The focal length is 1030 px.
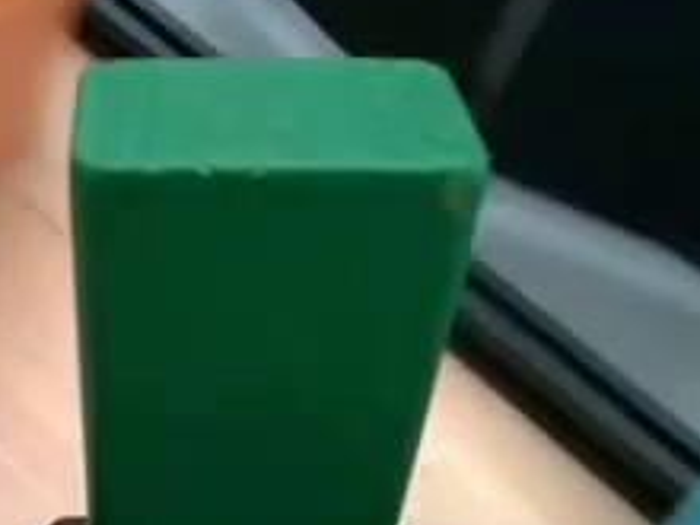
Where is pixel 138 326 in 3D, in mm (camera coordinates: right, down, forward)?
(-14, 4, 68)

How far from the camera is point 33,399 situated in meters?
0.275

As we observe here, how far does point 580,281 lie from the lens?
4.965 feet

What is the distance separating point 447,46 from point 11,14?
1.298 meters

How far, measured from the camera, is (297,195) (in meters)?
0.065

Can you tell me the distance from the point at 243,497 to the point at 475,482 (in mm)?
233

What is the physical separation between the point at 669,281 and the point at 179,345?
1.558m

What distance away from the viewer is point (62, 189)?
0.321 meters

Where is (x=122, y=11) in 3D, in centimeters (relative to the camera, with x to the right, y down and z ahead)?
(-7.9, -8.6, 35.6)

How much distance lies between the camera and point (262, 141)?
6.6cm

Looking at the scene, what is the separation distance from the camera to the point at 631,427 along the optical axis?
0.309m

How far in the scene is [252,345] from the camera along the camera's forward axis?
0.071 metres

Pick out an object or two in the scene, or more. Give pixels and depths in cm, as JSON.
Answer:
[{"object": "green block", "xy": [268, 408], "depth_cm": 7.5}]

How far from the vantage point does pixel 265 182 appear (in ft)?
0.211

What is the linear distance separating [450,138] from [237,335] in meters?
0.019
